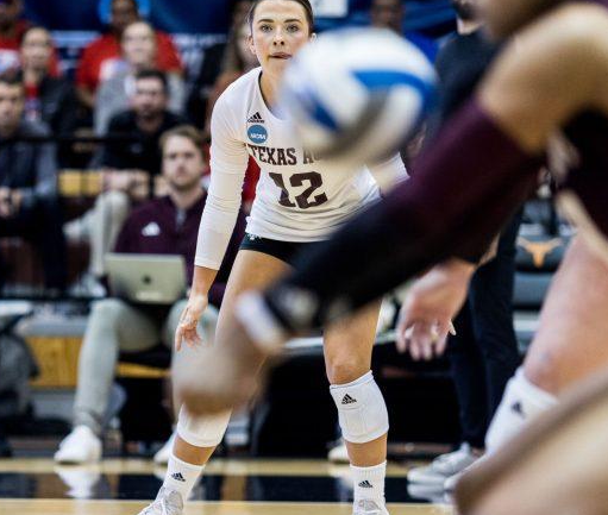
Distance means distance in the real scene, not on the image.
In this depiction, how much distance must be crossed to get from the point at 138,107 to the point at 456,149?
477 inches

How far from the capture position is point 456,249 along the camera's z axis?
411 centimetres

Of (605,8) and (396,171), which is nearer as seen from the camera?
(605,8)

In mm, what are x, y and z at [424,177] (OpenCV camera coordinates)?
(183, -121, 3915)

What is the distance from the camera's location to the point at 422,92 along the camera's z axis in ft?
13.6

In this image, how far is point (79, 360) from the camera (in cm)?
1546

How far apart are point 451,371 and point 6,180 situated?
407cm

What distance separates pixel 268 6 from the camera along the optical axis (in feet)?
27.2

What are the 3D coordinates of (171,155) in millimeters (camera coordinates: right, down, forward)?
(-718, -556, 13997)

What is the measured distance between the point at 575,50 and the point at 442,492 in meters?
7.38

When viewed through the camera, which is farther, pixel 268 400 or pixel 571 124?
pixel 268 400

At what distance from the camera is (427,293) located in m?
4.62

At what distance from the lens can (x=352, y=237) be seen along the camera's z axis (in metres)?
3.88

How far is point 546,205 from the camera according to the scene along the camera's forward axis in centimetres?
1524

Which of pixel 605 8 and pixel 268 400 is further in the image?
pixel 268 400

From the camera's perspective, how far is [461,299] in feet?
15.4

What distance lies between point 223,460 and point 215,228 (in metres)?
5.45

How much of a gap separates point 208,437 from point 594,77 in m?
4.57

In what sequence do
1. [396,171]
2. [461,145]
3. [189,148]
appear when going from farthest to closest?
[189,148]
[396,171]
[461,145]

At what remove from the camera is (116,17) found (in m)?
18.5

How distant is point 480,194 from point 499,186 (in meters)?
0.05

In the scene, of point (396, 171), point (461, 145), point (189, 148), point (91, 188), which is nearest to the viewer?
point (461, 145)

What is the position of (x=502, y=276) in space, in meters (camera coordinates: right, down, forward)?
(0.87, 0.08, 11.31)
